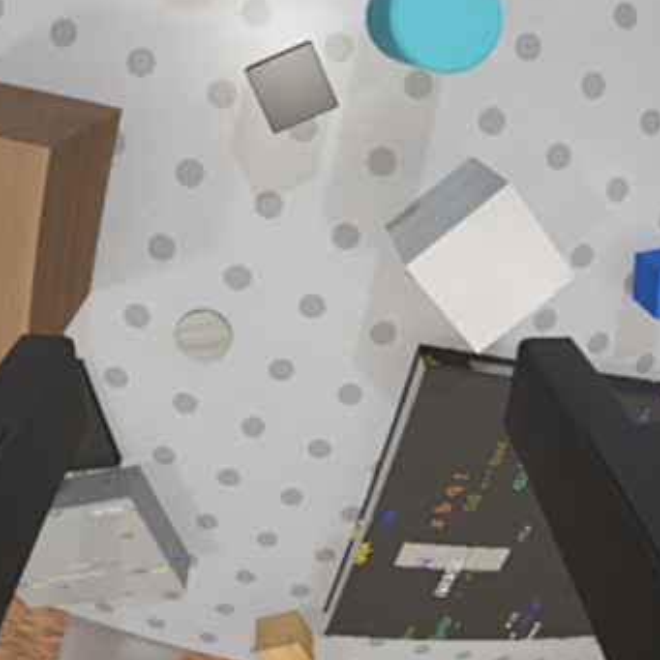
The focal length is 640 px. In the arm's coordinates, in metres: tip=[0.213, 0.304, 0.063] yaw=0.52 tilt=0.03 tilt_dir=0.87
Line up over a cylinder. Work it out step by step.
Cylinder: at (436, 16)
Going straight down, the gripper lands at: (289, 222)
Offset right in the image ≈ 0.036 m
Offset up in the image ≈ 0.068 m
Image right, in the arm's axes = (cos(yaw), sin(yaw)) = (cos(0.52), sin(0.52)) = (0.868, 0.497)
Image up, in the arm's axes = (-sin(yaw), cos(yaw)) = (-0.497, 0.868)
Move = offset right × image right + offset up × image up = 0.036 × (0.868, 0.497) + 0.068 × (-0.497, 0.868) = (-0.003, 0.077) m
New position = tip + move = (0.213, 0.304) + (-0.003, 0.077) = (0.210, 0.381) m
Length of the move = √((-0.003)² + 0.077²) = 0.077 m
Lined up before moving (within 0.02 m)? 0.077 ≥ 0.02, so no
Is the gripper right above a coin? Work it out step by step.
Coin: at (204, 335)
Going straight down, the gripper lands at: (289, 222)
Offset right in the image ≈ -0.032 m
Offset up in the image ≈ -0.043 m
Image right, in the arm's axes = (cos(yaw), sin(yaw)) = (cos(0.52), sin(0.52)) = (0.868, 0.497)
Image up, in the arm's axes = (-sin(yaw), cos(yaw)) = (-0.497, 0.868)
Move = offset right × image right + offset up × image up = -0.032 × (0.868, 0.497) + (-0.043) × (-0.497, 0.868) = (-0.006, -0.053) m
New position = tip + move = (0.213, 0.304) + (-0.006, -0.053) = (0.207, 0.251) m
Length of the move = √((-0.006)² + (-0.053)²) = 0.053 m
Lined up (within 0.02 m)? 0.053 ≥ 0.02, so no
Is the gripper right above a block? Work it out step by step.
Block: at (291, 86)
Going straight down, the gripper lands at: (289, 222)
Offset right in the image ≈ 0.000 m
Offset up in the image ≈ 0.048 m
Image right, in the arm's axes = (cos(yaw), sin(yaw)) = (cos(0.52), sin(0.52)) = (0.868, 0.497)
Image up, in the arm's axes = (-sin(yaw), cos(yaw)) = (-0.497, 0.868)
Move = offset right × image right + offset up × image up = 0.000 × (0.868, 0.497) + 0.048 × (-0.497, 0.868) = (-0.024, 0.042) m
New position = tip + move = (0.213, 0.304) + (-0.024, 0.042) = (0.189, 0.346) m
Length of the move = √((-0.024)² + 0.042²) = 0.048 m
Lined up (within 0.02 m)? 0.048 ≥ 0.02, so no
